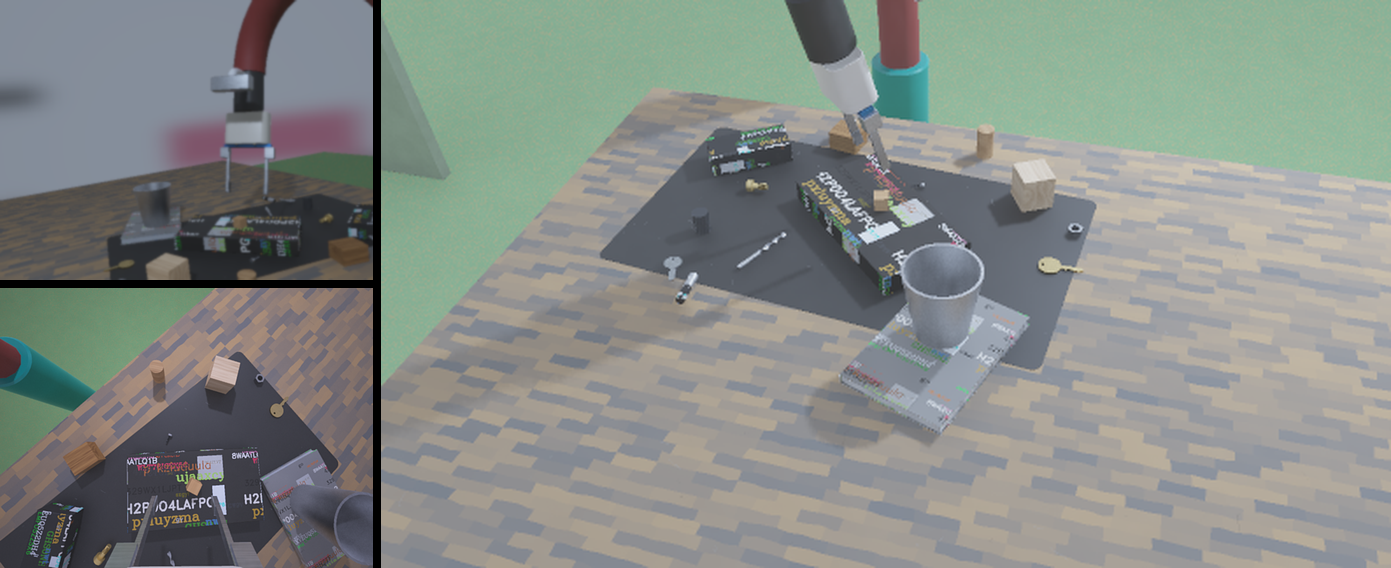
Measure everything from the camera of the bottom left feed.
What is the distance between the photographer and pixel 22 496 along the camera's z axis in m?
0.243

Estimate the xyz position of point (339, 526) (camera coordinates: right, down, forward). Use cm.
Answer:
(23.6, 15.3, 22.8)

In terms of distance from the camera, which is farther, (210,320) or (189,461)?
(210,320)

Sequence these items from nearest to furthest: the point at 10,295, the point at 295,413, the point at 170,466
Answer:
the point at 170,466 → the point at 295,413 → the point at 10,295

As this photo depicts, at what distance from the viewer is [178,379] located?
11.24 inches

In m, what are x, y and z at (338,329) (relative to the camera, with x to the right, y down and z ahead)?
(0.337, -0.218, 0.326)

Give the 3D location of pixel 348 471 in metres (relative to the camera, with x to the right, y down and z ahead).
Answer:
(0.321, 0.087, 0.292)

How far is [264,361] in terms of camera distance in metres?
0.304

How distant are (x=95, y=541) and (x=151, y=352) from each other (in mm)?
349

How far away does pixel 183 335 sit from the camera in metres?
0.296

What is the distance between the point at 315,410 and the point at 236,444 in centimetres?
18.0

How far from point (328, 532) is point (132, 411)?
0.335m

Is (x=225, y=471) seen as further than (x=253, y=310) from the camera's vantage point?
No

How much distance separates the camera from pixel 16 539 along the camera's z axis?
0.772ft

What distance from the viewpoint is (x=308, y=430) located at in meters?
0.294

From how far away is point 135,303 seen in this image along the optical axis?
1.174 meters

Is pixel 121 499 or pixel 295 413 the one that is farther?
pixel 295 413

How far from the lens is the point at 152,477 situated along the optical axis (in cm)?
23.5

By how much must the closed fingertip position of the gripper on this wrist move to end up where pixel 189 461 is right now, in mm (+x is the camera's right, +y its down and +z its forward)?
(7, -30, 68)

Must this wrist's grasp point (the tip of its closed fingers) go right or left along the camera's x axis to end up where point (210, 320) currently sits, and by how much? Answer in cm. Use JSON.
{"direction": "right", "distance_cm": 5.2}

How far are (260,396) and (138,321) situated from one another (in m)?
1.275

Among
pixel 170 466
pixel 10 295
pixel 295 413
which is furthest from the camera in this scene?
pixel 10 295

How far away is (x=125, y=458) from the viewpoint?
0.858ft

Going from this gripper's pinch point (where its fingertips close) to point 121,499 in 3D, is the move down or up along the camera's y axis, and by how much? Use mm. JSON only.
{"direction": "down", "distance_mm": 39}

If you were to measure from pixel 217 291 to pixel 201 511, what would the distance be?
0.432 meters

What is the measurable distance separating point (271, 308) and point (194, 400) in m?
0.270

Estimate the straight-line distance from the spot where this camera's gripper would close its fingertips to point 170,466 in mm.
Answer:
73
